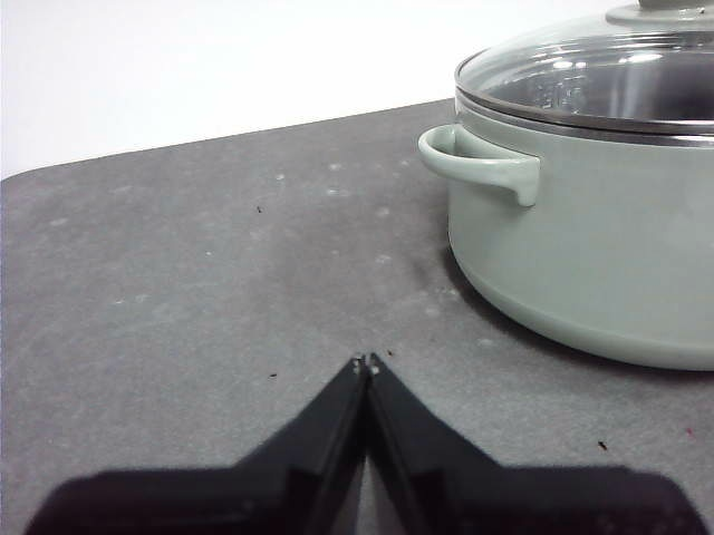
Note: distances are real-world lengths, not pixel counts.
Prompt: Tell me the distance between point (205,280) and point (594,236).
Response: 0.297 m

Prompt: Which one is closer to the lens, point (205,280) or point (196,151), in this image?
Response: point (205,280)

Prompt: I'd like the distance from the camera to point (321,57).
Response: 0.737 m

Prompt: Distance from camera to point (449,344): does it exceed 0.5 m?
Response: no

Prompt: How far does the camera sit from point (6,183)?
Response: 0.695 m

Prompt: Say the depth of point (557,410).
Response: 0.265 m

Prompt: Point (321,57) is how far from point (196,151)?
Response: 0.225 m

